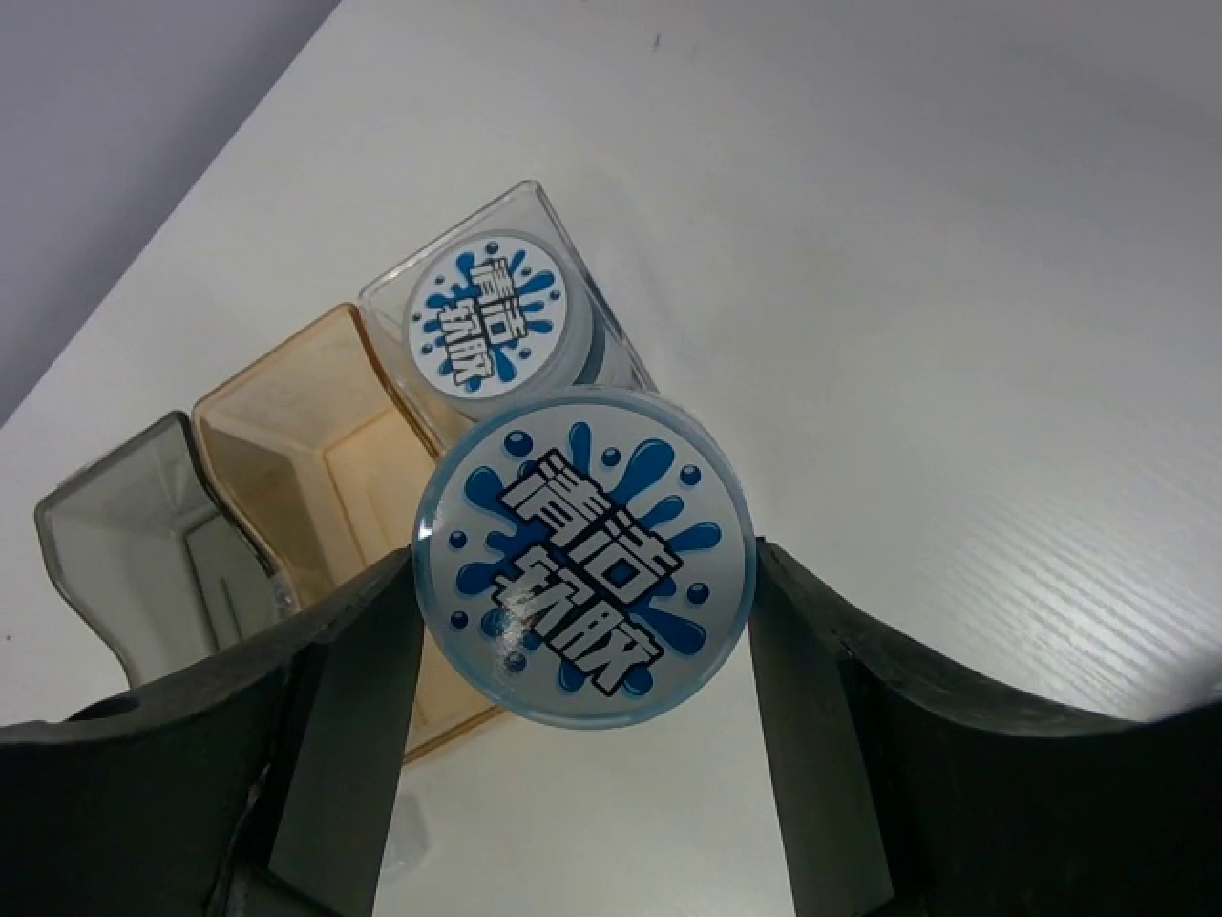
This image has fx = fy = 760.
(1) From this photo, how wide is the blue-splash printed lid near [583, 543]?
Solution: roughly 2.3 inches
(2) Depth to the blue-splash printed lid near [583, 543], please.
Solution: 5.1 inches from the camera.
